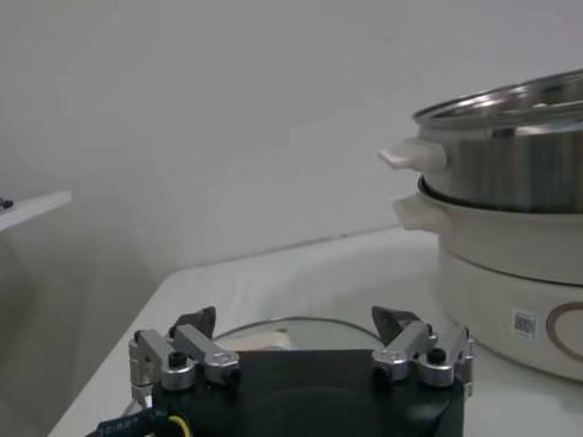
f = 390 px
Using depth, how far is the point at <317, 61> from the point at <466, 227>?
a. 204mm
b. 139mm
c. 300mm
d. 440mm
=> d. 440mm
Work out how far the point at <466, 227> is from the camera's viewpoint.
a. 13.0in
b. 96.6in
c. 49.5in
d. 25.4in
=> a. 13.0in
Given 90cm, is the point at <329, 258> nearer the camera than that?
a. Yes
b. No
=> a. Yes
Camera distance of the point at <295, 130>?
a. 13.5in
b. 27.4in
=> b. 27.4in
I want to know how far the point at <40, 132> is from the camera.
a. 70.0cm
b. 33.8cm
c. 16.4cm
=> a. 70.0cm
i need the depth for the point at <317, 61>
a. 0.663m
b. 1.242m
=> a. 0.663m
